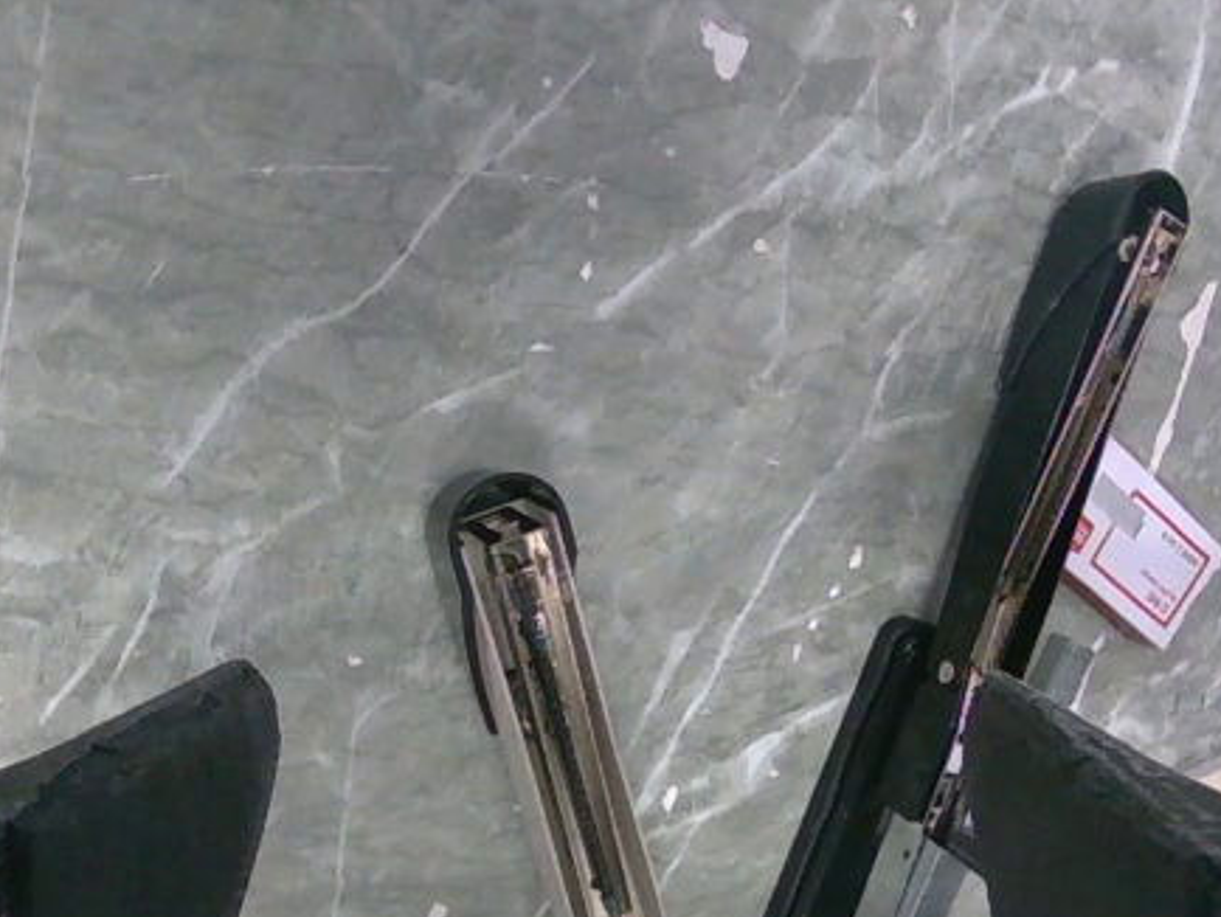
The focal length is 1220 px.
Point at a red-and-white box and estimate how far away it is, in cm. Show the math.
Position in the image: (1143, 561)
Endpoints: (1087, 598), (1176, 500)
Size in pixels = sqrt((1176 - 1087)^2 + (598 - 500)^2) = 132 px
Real size: about 4.2 cm
Distance = focal length * real size / size in pixels = 1220 * 4.2 / 132 = 38.8 cm
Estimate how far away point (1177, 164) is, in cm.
35.3
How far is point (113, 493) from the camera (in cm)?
25.1
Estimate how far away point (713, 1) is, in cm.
28.1
